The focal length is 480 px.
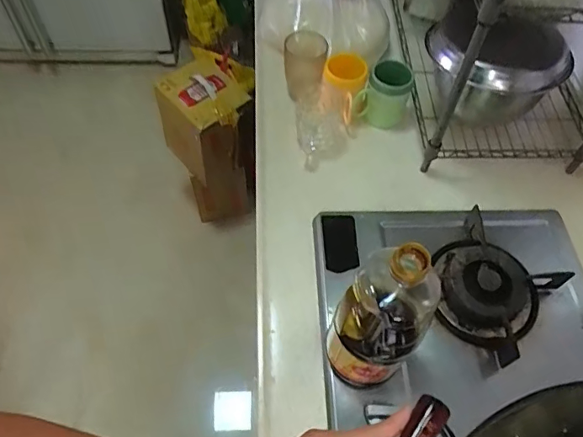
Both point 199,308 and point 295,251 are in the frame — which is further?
point 199,308

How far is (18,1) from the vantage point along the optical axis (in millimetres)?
1335

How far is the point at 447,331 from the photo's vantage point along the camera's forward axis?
2.267 ft

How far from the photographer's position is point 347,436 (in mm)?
395

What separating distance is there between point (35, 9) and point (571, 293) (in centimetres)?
147.0

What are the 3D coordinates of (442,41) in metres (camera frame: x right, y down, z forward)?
(0.264, -0.308, 0.834)

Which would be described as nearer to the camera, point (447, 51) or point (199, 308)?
point (447, 51)

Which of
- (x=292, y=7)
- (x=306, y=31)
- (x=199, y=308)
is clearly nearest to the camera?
(x=306, y=31)

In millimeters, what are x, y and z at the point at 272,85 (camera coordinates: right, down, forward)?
(-43, -292, 1058)

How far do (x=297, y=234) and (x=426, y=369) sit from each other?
0.375 m

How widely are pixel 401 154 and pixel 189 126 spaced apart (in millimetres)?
617

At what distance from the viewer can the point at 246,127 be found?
140.0cm

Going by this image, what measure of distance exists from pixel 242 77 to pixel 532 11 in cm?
124.7

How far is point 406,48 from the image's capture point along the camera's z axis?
3.552ft

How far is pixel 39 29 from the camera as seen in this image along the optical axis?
4.867ft

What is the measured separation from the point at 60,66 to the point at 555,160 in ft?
6.307

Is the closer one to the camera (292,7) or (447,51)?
(447,51)

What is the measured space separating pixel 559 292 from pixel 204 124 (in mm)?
979

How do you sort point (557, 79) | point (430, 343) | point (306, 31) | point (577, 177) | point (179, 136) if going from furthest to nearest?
point (179, 136)
point (306, 31)
point (577, 177)
point (557, 79)
point (430, 343)

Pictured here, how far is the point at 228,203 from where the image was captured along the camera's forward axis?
5.762 ft

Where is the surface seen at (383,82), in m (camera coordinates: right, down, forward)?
(0.170, -0.251, 0.888)

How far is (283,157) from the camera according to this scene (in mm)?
913

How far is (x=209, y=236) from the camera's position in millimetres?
1919
